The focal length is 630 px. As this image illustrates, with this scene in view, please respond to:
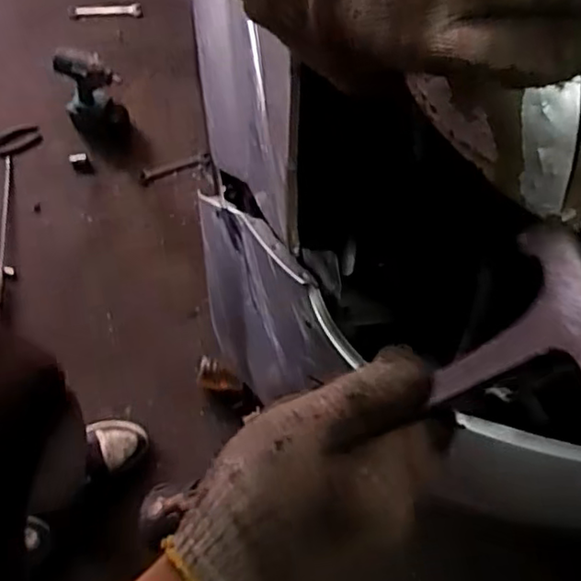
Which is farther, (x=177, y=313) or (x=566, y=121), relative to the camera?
(x=177, y=313)

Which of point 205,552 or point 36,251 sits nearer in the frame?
point 205,552

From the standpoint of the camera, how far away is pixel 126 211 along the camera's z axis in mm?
1595

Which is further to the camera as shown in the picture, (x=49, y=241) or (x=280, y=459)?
(x=49, y=241)

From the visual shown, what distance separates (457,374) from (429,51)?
134 mm

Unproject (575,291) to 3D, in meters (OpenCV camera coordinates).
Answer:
(0.110, 0.000, 0.244)

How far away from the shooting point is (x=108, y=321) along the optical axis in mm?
1535

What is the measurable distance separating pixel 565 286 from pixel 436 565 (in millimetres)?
1882

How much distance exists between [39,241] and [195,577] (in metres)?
1.436

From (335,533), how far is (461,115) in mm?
187

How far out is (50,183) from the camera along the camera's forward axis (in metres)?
1.582

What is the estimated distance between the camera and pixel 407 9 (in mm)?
241

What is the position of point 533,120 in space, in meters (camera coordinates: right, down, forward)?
(0.104, -0.073, 0.265)

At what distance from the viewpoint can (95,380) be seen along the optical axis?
147.1 centimetres

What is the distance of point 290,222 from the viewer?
1.514 feet

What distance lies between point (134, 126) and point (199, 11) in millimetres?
1080

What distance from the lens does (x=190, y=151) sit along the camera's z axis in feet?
5.342

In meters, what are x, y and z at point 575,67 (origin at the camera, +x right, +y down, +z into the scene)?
(0.114, -0.090, 0.248)

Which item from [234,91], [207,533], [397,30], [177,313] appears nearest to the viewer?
[397,30]

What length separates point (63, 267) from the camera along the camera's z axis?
1.554 meters

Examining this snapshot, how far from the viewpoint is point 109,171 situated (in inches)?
63.40

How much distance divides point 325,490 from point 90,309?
1.376m

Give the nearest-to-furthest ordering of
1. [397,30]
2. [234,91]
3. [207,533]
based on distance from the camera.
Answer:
[397,30]
[207,533]
[234,91]
